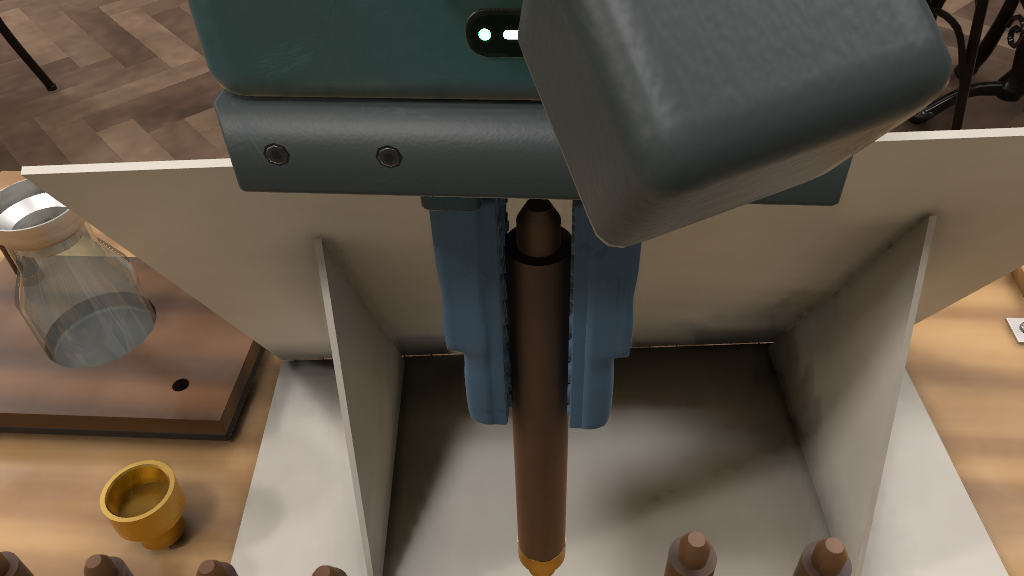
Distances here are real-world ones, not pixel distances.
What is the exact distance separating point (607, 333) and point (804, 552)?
0.449 ft

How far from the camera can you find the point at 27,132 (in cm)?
218.3

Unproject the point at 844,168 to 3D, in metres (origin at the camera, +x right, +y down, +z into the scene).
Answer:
(0.057, -0.021, 0.138)

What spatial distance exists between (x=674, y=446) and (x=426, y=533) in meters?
0.16

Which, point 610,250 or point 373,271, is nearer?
point 610,250

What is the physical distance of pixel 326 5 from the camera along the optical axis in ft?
0.41

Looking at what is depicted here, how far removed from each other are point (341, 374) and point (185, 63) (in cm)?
239.1

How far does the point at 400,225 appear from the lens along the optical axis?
32.6cm

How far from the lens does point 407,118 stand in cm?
13.9

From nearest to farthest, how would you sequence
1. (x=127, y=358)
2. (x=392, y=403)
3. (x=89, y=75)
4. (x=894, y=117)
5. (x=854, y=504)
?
(x=894, y=117) < (x=854, y=504) < (x=392, y=403) < (x=127, y=358) < (x=89, y=75)

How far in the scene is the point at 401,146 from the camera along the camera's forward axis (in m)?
0.14

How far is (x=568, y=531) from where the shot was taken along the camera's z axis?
455 mm

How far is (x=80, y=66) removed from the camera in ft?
8.06

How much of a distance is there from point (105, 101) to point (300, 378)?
6.907 feet

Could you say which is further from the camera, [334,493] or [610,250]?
[334,493]

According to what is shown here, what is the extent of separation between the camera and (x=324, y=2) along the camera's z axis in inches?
4.92

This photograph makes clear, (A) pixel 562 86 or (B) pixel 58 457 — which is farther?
(B) pixel 58 457

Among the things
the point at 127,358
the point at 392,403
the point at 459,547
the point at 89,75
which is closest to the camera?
the point at 459,547

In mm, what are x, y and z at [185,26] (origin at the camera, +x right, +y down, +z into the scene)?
(-1069, -856, 2639)

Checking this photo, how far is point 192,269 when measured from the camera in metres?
0.37

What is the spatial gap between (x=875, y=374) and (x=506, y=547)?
0.21 m

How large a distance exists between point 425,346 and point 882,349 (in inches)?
10.97

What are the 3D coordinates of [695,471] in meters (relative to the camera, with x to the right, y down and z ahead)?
(0.110, 0.110, 0.482)
